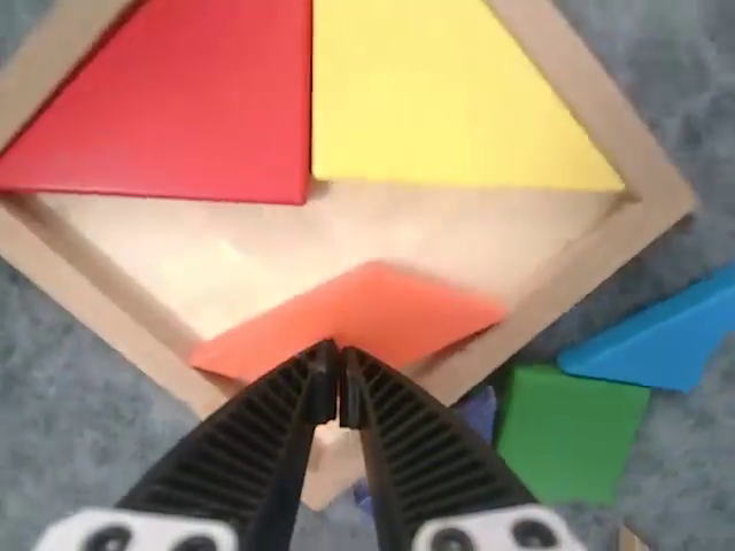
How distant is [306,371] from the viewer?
0.371ft

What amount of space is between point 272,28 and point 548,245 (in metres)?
0.077

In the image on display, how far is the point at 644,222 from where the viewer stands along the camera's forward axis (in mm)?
116

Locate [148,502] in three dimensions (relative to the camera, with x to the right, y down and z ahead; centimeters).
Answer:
(-3.2, 3.5, 7.8)

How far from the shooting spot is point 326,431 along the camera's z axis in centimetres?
13.6

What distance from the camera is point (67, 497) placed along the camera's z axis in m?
0.143

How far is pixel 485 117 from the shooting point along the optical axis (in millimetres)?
107

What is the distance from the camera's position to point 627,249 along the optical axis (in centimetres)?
11.8

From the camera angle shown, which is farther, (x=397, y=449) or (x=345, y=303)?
(x=345, y=303)

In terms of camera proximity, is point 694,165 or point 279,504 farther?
point 694,165

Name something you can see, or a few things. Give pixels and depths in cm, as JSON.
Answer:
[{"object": "green square", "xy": [569, 431], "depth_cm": 13.1}, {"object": "yellow triangle", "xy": [436, 93], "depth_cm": 10.6}, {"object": "red triangle", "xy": [185, 103], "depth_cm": 10.8}]

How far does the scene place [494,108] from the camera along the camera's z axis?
10.7cm

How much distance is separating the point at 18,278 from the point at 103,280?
24 mm

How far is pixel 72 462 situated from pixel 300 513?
0.063m

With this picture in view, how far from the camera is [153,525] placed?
71mm

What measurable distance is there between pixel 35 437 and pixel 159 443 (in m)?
0.032

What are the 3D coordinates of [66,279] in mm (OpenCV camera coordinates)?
(-65, 2, 116)

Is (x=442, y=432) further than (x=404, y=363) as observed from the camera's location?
No
